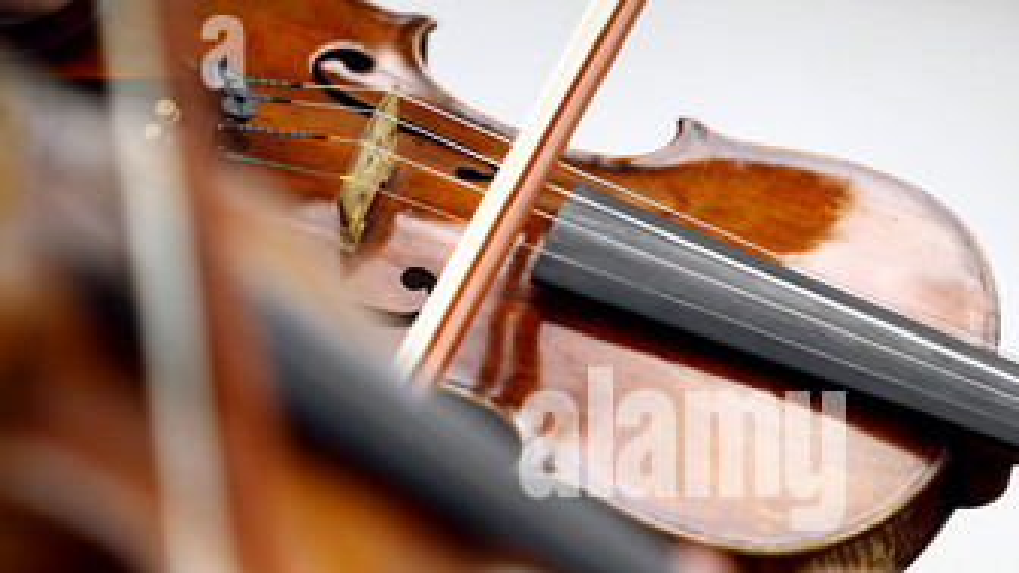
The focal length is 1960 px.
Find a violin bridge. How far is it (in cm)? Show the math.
Position in the image: (368, 171)
Opposite edges: (344, 250), (395, 89)
Span in pixels = sqrt((395 - 344)**2 + (250 - 89)**2) = 169 px
True span ~ 4.3 cm
Distance = focal length * true span / span in pixels = 1960 * 4.3 / 169 = 49.9 cm
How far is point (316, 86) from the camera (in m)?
0.527
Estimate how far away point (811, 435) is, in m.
0.486
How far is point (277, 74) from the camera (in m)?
0.527
